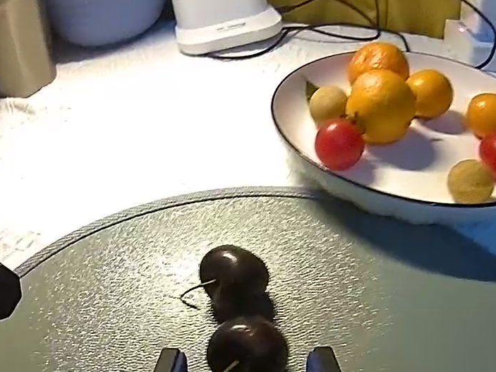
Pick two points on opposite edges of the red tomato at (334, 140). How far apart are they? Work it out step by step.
Actual span ≈ 2.6 cm
Endpoints: (323, 126), (354, 164)
Apparent span = √((354 - 323)² + (164 - 126)²) = 49 px
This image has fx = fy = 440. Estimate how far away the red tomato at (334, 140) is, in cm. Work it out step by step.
Depth = focal length · actual span / apparent span = 440 · 2.6 / 49 = 23.3 cm
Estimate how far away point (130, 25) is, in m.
0.392
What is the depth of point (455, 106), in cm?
27.0
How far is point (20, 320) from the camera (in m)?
0.186
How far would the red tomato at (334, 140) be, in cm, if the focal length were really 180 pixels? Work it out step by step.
Depth = focal length · actual span / apparent span = 180 · 2.6 / 49 = 9.6 cm
